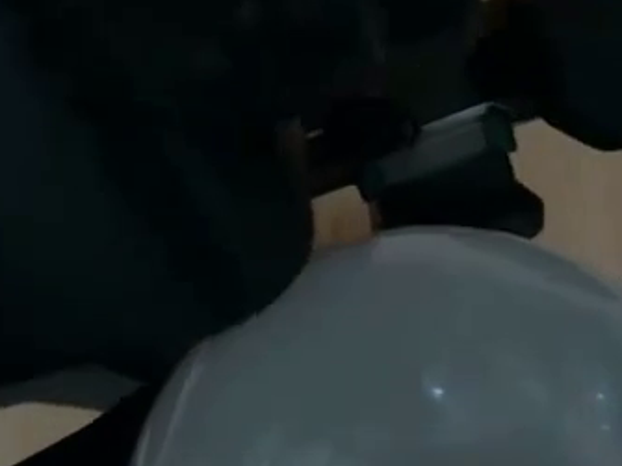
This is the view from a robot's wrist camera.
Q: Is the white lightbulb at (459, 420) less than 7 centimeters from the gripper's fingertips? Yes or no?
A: Yes.
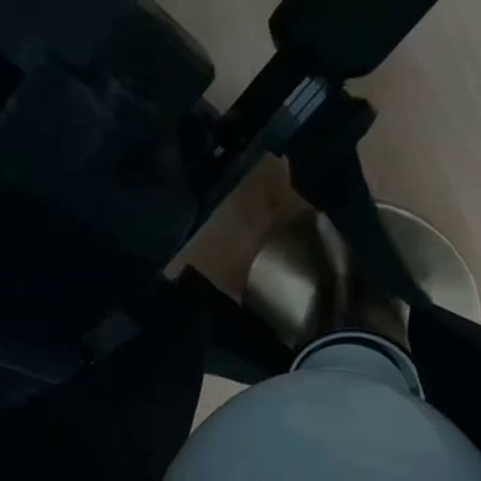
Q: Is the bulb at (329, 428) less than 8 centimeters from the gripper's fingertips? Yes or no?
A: Yes.
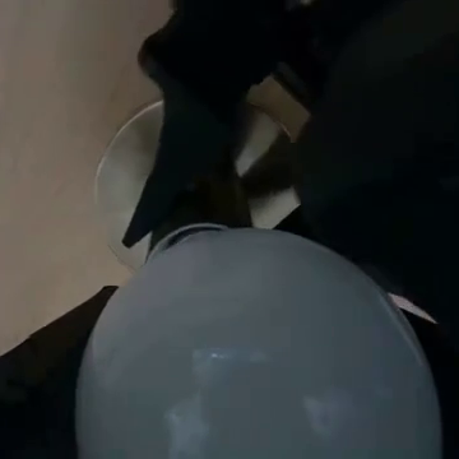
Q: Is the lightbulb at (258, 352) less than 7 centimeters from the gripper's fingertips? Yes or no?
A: Yes.
